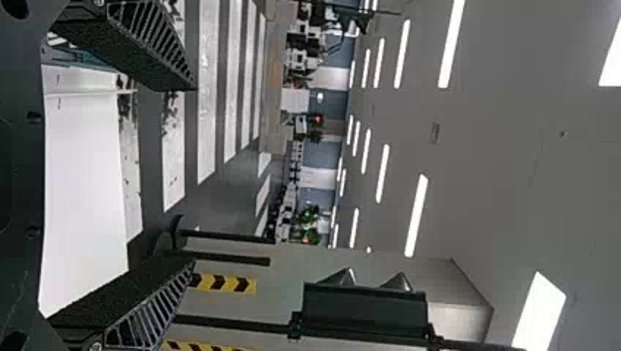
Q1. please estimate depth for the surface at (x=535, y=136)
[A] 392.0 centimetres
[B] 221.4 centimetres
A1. B

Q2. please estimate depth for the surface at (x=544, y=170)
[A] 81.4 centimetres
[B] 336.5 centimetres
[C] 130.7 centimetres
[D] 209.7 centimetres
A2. D

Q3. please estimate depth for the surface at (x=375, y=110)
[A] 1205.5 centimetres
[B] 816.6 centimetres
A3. B

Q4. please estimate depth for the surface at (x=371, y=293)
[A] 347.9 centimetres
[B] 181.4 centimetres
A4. B

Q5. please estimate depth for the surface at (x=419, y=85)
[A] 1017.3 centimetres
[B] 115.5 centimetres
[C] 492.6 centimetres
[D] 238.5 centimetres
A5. C

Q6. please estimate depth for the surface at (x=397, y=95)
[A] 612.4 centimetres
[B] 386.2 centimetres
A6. A

